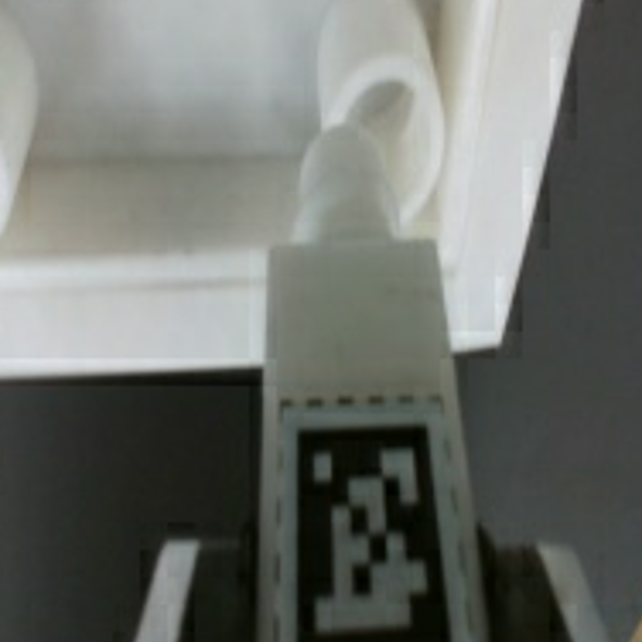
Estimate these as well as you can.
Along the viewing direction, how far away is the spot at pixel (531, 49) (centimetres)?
approximately 13.5 centimetres
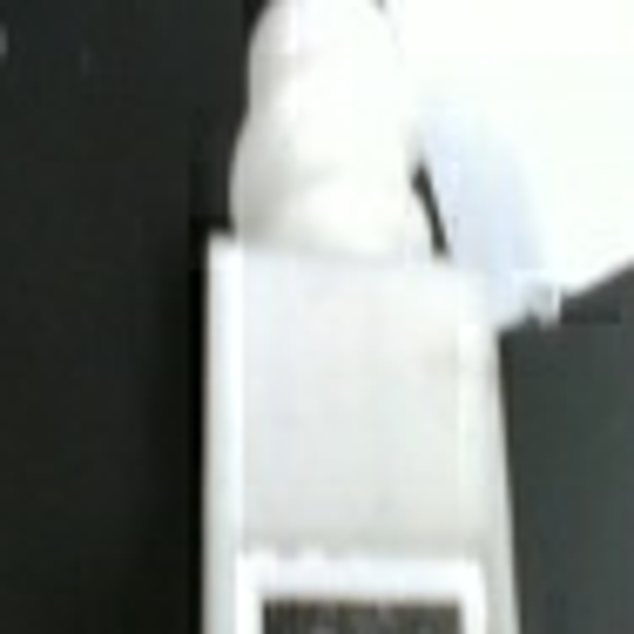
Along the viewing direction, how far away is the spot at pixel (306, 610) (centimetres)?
approximately 10.2 centimetres
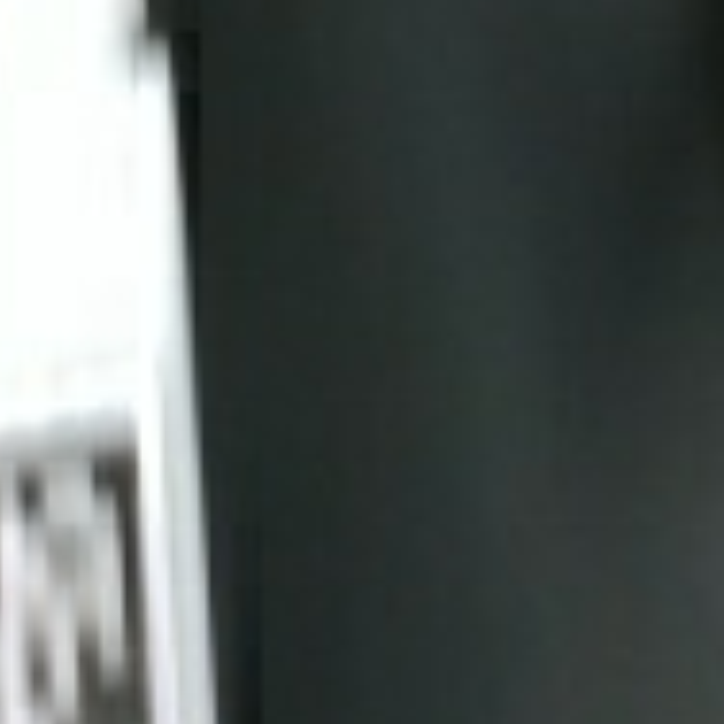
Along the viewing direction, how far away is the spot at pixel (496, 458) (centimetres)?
approximately 15.5 centimetres
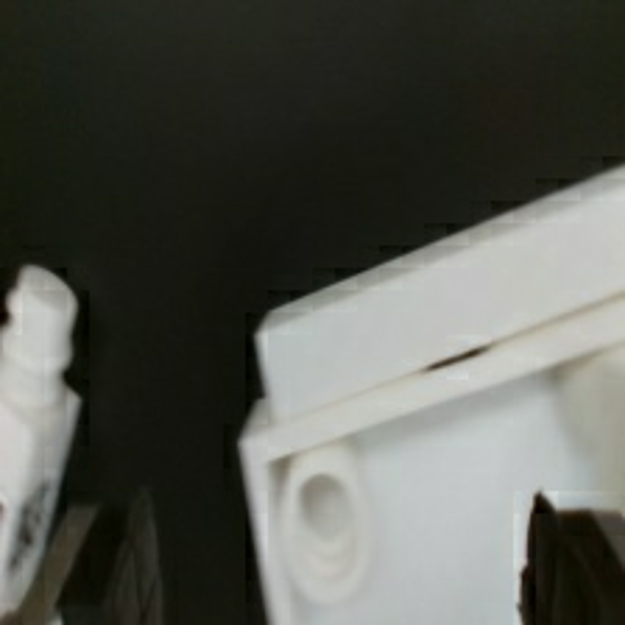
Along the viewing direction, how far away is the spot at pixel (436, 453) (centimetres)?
approximately 18.6 centimetres
